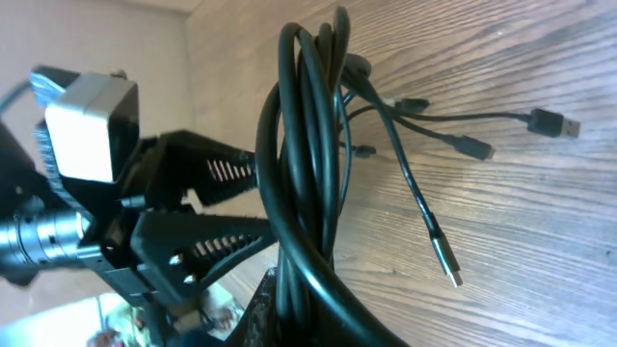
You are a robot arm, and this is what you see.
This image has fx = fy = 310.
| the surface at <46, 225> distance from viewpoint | 18.7cm |
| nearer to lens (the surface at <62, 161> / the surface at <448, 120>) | The surface at <62, 161> |
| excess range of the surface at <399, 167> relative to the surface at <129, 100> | 23.3cm |
